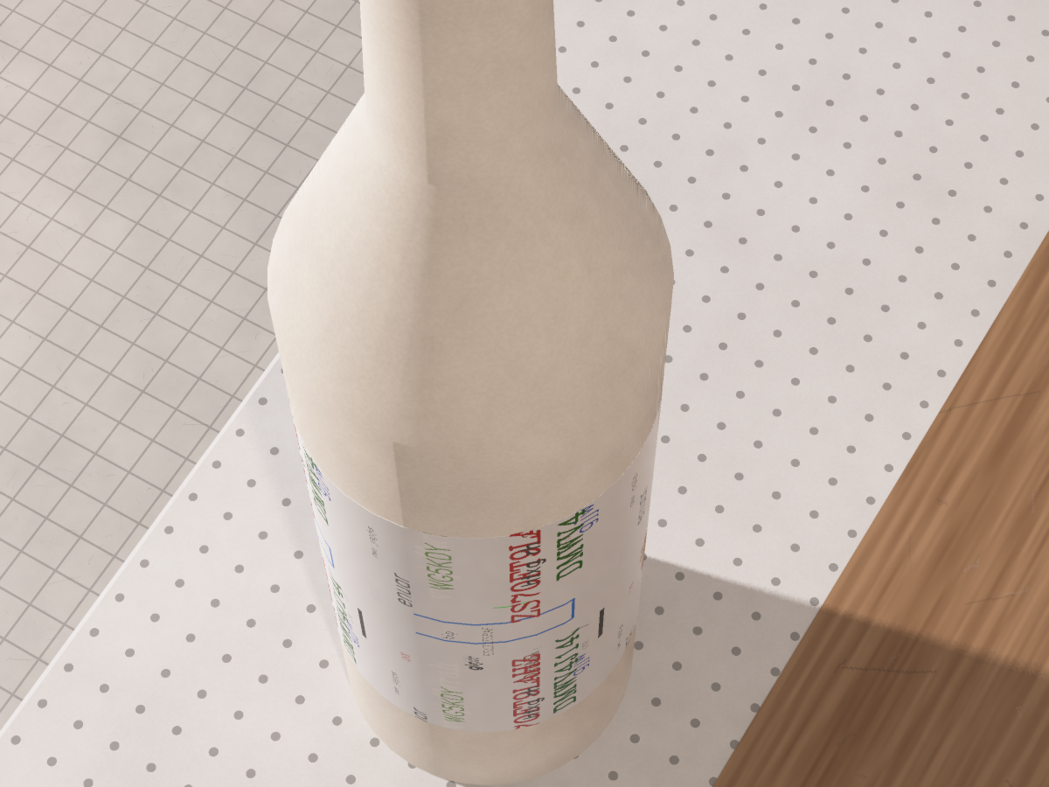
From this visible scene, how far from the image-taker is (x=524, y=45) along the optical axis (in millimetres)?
316

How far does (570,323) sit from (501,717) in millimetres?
158

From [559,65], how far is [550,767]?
22.6cm

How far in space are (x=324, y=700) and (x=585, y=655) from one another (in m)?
0.097

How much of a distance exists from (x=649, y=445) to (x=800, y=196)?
8.68 inches

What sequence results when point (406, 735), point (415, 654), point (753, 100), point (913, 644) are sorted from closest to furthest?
point (415, 654)
point (406, 735)
point (913, 644)
point (753, 100)

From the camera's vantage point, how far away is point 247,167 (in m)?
1.574

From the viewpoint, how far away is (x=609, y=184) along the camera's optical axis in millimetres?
366

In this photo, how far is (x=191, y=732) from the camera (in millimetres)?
544

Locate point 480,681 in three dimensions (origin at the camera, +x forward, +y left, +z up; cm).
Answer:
(47.2, 1.0, -6.5)

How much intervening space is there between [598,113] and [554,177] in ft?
0.971

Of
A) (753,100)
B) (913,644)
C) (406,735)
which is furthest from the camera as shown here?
(753,100)

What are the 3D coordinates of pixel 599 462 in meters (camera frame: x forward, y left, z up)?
(0.396, -0.014, -0.013)

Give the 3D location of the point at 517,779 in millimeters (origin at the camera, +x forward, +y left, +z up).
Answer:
(536, 2, -98)

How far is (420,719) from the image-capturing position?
19.83 inches

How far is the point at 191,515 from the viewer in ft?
1.884

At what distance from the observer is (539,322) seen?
0.360m

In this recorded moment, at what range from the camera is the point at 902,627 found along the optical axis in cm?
55.7

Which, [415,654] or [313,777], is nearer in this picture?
[415,654]

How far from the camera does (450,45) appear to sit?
310mm

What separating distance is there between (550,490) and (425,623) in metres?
0.067

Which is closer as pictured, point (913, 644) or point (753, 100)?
point (913, 644)

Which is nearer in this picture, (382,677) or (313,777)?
(382,677)
